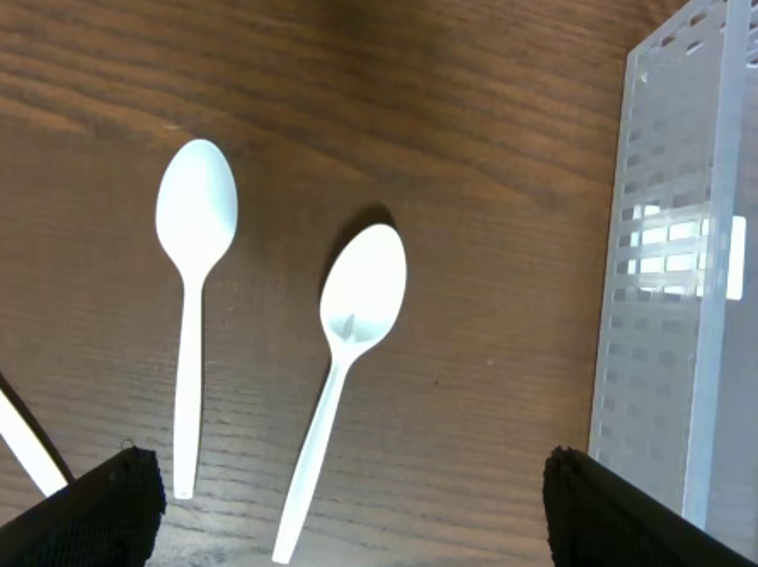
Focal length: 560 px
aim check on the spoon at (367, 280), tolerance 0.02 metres no
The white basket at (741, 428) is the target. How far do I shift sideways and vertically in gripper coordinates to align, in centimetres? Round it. 22 right; 13 down
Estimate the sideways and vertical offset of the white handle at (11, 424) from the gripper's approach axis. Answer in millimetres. 152 left; 96 down
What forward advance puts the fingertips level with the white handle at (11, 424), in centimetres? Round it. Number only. 13
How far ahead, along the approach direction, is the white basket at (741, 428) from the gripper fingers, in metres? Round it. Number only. 0.16
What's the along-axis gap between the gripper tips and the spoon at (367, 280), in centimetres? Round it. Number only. 17
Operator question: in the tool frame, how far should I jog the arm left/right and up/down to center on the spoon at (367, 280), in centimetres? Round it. 1 right; 4 down
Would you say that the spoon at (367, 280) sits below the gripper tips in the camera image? no
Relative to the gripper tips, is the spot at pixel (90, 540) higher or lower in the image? lower
